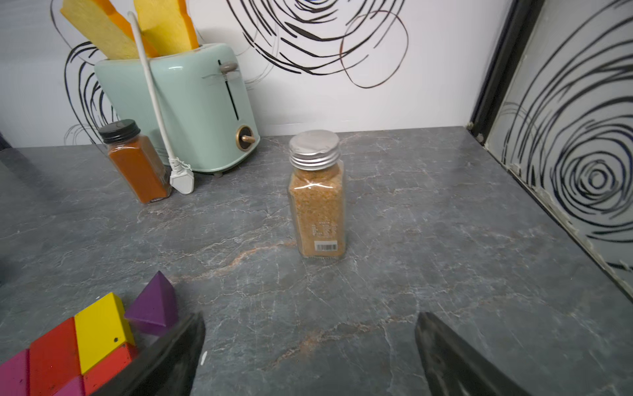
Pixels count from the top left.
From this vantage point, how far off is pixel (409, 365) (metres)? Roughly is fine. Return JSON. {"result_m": 0.16}
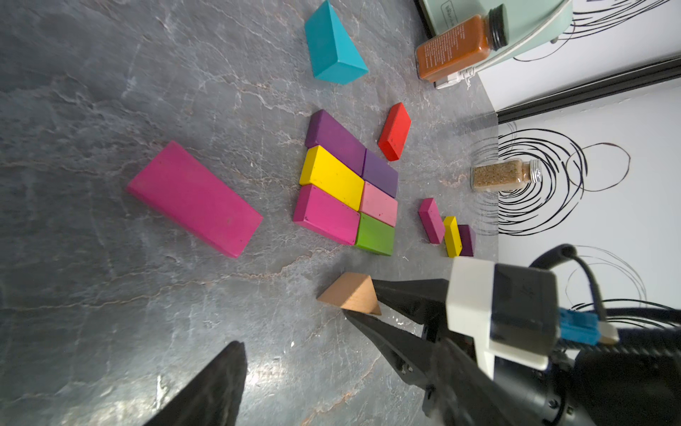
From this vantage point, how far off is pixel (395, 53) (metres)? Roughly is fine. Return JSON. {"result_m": 0.31}
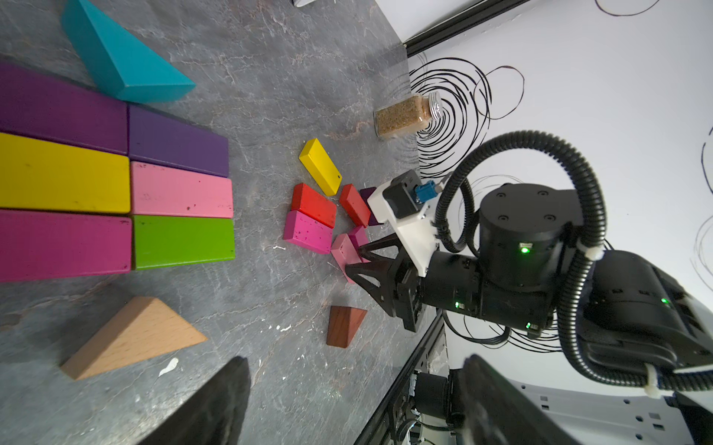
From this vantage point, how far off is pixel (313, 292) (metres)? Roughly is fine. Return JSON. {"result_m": 0.28}
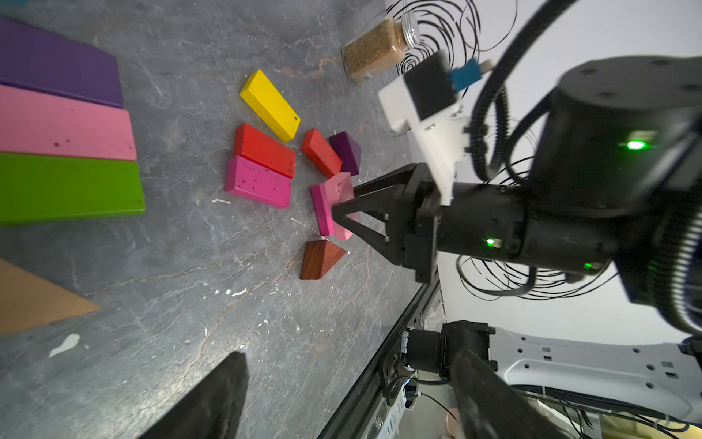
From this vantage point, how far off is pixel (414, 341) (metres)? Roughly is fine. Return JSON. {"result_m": 0.43}
